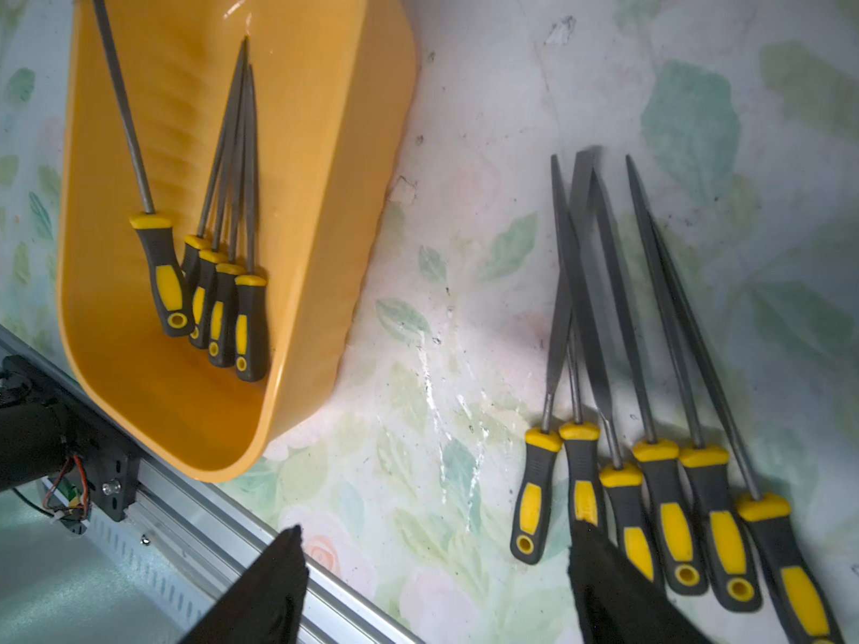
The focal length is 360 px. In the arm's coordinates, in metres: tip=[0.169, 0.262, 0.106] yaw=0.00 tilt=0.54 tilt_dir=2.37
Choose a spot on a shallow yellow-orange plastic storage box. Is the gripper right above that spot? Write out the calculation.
Shallow yellow-orange plastic storage box: at (324, 202)
Spot straight below the gripper: (501, 418)
Error right in the image: about -0.055 m
Error up in the image: about 0.090 m
Image right, in the arm's axes = (cos(yaw), sin(yaw)) = (cos(0.00), sin(0.00)) = (1.000, 0.000)
Image up, in the arm's axes = (-sin(yaw), cos(yaw)) = (0.000, 1.000)
Move = error right * image right + error up * image up = -0.055 * (1.000, 0.000) + 0.090 * (0.000, 1.000) = (-0.055, 0.090) m
Target = tip + move = (0.169, 0.262) + (-0.055, 0.090) = (0.114, 0.352) m
Length of the move = sqrt((-0.055)^2 + 0.090^2) = 0.105 m
Lined up (within 0.02 m)? 0.105 >= 0.02, so no
